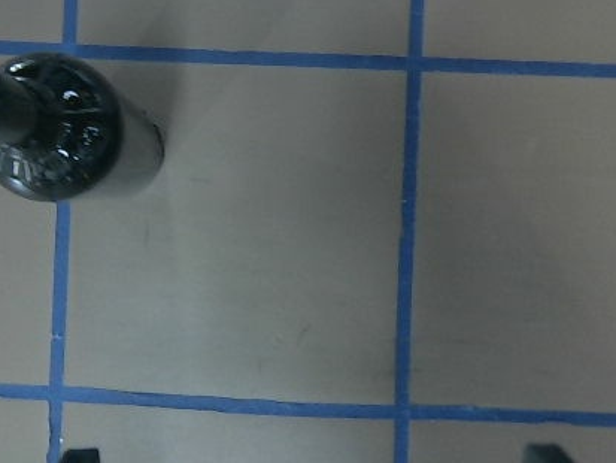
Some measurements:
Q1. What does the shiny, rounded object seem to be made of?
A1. It seems to be made of glass.

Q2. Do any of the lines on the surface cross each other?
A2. Yes, some of the lines cross each other.

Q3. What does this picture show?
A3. A dark, shiny bottle is seen from above at the upper left of a dull greyish-tan surface marked with a grid of blue lines.

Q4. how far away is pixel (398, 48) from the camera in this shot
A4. 48.0 cm

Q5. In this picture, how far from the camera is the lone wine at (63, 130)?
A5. 30.2 cm

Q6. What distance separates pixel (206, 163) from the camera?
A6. 47.6 cm

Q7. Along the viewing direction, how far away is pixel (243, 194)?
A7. 47.8 cm

